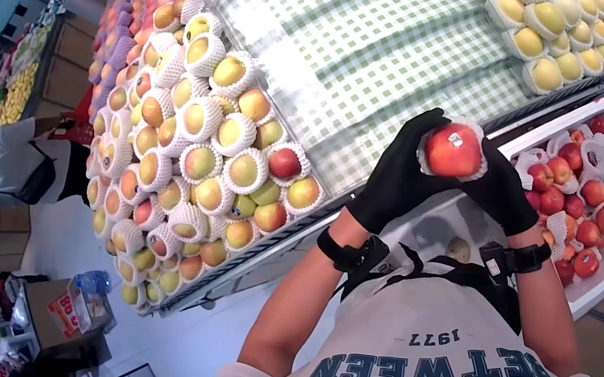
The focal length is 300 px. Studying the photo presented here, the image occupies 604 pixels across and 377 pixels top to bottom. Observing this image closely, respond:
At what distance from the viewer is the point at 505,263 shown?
334 millimetres

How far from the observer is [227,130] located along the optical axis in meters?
0.55

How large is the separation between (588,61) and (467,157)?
1.868ft

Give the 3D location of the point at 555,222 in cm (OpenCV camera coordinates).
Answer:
(62.0, 6.0, 52.9)

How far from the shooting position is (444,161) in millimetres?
331

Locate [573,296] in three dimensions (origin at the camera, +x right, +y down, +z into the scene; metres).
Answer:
(0.680, 0.253, 0.468)

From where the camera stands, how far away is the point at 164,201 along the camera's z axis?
2.056 ft

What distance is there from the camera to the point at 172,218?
0.60 meters

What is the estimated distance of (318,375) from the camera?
237mm

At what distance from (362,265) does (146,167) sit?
0.48 meters

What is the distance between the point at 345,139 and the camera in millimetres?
630

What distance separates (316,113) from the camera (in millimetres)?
620

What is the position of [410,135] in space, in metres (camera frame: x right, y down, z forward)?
(0.125, -0.065, 0.330)

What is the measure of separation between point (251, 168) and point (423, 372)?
0.44 meters

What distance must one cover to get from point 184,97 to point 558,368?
0.77 m

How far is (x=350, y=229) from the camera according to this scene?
361mm

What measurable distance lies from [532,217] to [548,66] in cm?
40.3
